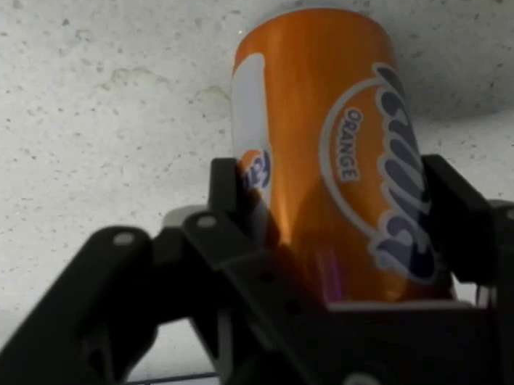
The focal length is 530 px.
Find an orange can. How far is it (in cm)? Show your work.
Pixel: (323, 138)
Edges: (244, 186), (416, 143)
Apparent span = √((416 - 244)² + (186 - 143)²) = 177 px
True span ≈ 4.8 cm
Distance = focal length × true span / apparent span = 530 × 4.8 / 177 = 14.4 cm
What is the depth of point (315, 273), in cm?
12.0
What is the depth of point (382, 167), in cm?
13.2
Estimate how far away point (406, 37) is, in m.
0.184
